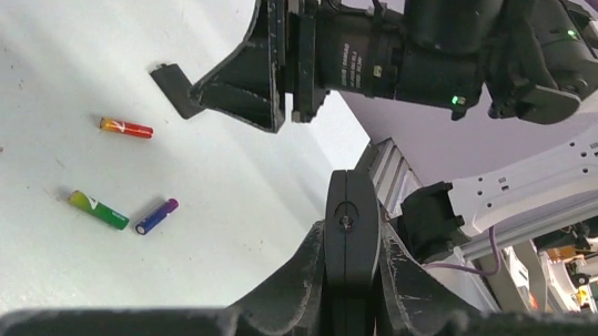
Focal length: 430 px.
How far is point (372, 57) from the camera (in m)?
0.284
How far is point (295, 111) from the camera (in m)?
0.304
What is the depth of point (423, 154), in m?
0.875
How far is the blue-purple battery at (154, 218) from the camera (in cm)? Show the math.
True size ≈ 4.2 cm
Edges: (137, 232), (176, 202)
Size in the image = √((176 - 137)² + (232 - 202)²) = 49 px
Depth = focal length × true size / size in the image = 430 × 4.2 / 49 = 36.9 cm
